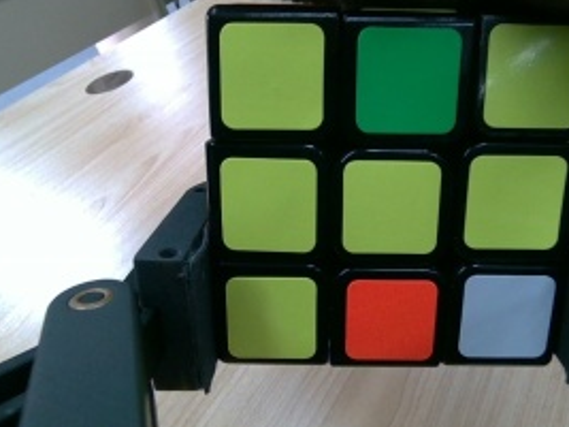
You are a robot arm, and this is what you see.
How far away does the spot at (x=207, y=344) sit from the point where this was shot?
Approx. 0.082 meters
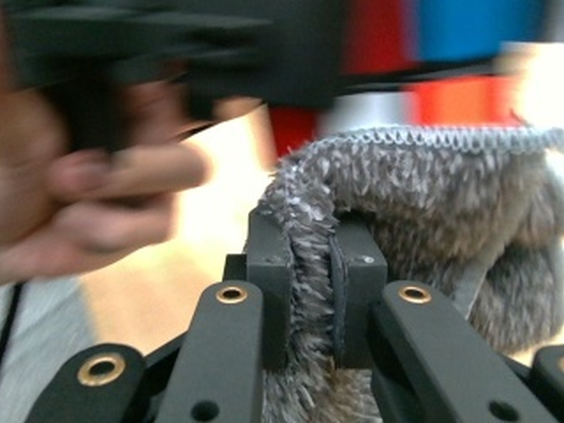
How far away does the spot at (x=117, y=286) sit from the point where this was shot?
Approx. 0.280 meters
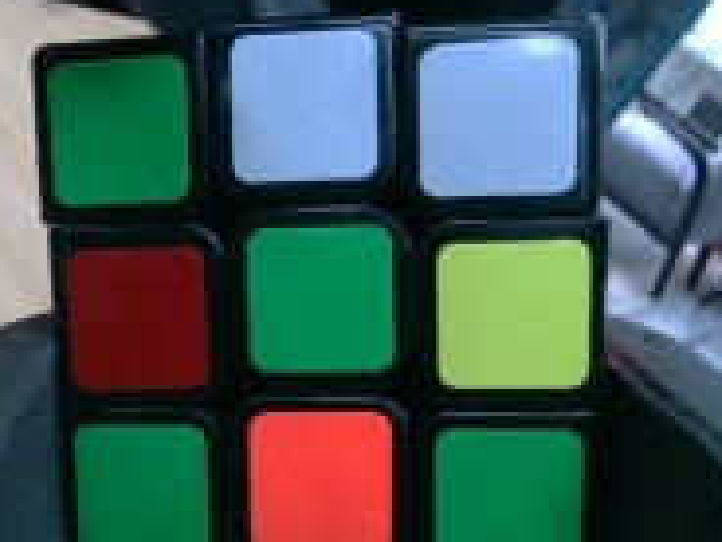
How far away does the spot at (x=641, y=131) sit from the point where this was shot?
Approx. 3.307 meters
